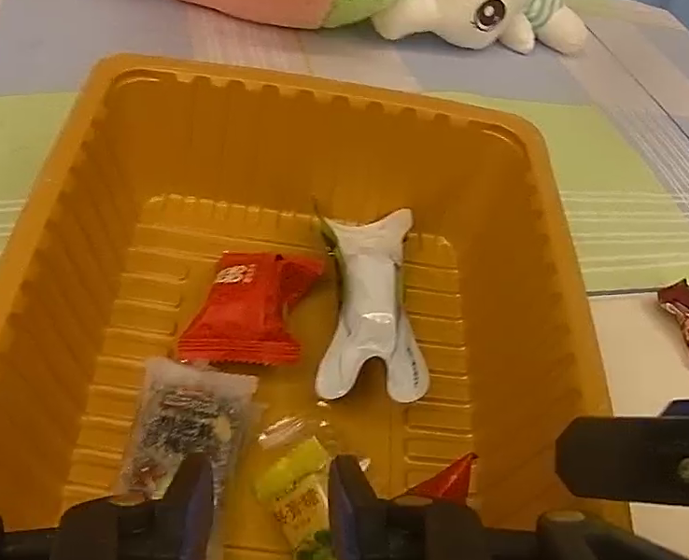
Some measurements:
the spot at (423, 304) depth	324 mm
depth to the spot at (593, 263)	373 mm
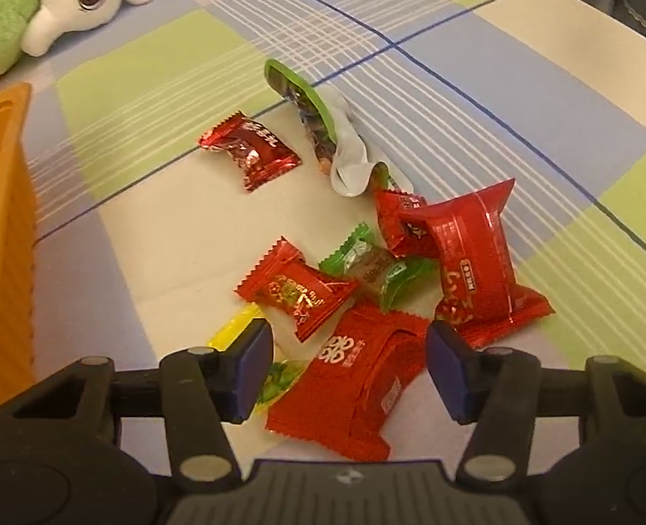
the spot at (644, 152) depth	228 mm
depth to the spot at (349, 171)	221 mm
